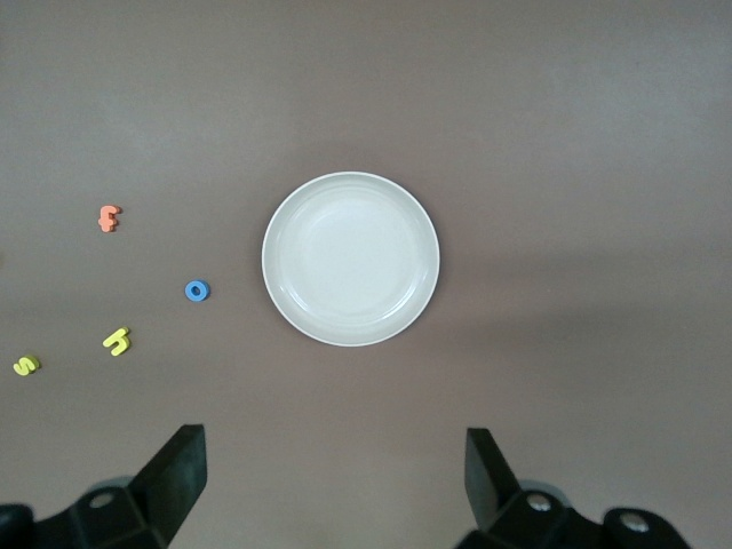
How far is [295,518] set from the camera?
59.1cm

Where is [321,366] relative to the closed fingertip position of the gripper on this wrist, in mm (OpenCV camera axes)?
(-47, 51, 381)

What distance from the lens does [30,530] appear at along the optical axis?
3.95 inches

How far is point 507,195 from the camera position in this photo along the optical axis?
1.650 feet

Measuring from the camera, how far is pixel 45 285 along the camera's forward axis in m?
0.52

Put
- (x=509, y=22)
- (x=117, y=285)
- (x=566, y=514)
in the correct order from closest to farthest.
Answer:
(x=566, y=514), (x=509, y=22), (x=117, y=285)

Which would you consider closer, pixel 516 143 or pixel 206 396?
pixel 516 143

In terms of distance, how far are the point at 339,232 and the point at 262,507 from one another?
38.3 cm

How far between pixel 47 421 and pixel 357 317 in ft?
1.38

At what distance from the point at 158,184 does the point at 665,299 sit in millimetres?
610

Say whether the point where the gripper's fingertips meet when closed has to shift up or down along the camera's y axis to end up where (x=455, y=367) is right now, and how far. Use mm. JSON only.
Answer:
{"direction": "down", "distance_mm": 53}

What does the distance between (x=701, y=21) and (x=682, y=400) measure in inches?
17.32

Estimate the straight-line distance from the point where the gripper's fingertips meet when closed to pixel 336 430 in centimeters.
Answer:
42.3

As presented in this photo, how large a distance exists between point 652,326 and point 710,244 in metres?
0.12

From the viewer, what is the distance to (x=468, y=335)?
537 millimetres

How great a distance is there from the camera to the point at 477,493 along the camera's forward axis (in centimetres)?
13.1

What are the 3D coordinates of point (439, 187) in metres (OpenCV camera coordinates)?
(0.080, -0.101, 0.500)

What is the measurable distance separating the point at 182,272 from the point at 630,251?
0.53m

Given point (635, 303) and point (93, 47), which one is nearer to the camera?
point (93, 47)

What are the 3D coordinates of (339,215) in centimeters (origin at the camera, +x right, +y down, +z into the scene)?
(-3.4, -6.9, 50.2)

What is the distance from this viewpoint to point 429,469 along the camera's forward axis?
0.57 m

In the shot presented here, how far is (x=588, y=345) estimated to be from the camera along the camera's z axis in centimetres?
54.0

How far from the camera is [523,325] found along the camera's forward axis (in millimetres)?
535

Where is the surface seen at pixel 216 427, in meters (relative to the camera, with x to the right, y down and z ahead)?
(-0.194, 0.193, 0.562)

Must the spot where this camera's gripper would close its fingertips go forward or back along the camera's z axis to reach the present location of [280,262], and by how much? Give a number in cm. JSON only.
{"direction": "forward", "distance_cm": 34.1}

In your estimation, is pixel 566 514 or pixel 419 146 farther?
pixel 419 146

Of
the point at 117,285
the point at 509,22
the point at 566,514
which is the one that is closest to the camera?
the point at 566,514
